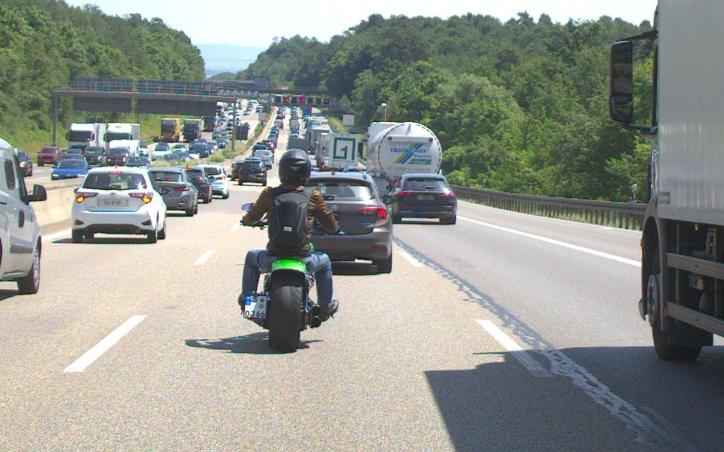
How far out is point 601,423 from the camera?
1314cm

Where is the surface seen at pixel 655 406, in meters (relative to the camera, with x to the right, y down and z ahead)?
(1.92, 1.18, 14.01)

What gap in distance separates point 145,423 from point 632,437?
288 centimetres

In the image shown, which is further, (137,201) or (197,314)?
(137,201)

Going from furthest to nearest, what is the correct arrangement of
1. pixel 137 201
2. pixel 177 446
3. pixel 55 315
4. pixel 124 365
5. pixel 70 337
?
pixel 137 201, pixel 55 315, pixel 70 337, pixel 124 365, pixel 177 446

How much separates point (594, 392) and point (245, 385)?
7.97 feet

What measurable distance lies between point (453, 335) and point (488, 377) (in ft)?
13.1

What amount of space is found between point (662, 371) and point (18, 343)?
5.50 m

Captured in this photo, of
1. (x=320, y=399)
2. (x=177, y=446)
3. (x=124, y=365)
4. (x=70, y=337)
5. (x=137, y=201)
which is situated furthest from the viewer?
(x=137, y=201)

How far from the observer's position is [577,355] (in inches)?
701

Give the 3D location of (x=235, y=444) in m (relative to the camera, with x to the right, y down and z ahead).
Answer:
(-0.70, 1.20, 11.77)

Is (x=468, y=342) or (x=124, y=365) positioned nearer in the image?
(x=124, y=365)

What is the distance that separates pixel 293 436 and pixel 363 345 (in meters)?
6.37

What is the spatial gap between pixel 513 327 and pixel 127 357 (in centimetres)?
539

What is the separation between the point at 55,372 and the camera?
51.4 ft

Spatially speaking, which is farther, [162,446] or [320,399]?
[320,399]

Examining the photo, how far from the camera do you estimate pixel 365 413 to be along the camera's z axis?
44.1 ft

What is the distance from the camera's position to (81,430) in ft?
40.7

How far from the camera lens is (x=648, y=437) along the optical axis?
12.3 meters

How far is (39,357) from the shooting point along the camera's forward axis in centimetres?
1694

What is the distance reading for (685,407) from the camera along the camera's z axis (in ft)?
46.0

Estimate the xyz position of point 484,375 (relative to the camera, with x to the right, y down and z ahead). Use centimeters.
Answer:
(92, 112, 1603)

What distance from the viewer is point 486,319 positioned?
22094 mm
